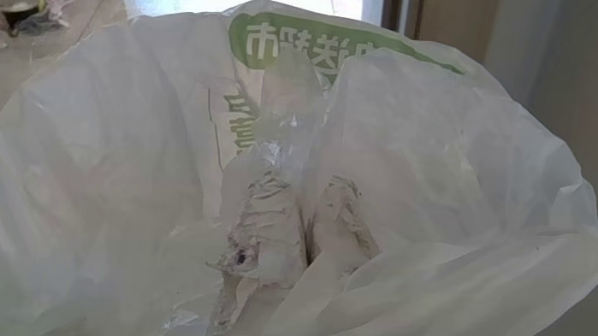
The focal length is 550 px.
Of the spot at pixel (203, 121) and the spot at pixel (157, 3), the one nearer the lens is the spot at pixel (203, 121).
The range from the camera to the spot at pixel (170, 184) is 227 mm.
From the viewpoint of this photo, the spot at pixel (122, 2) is 2000 mm away.
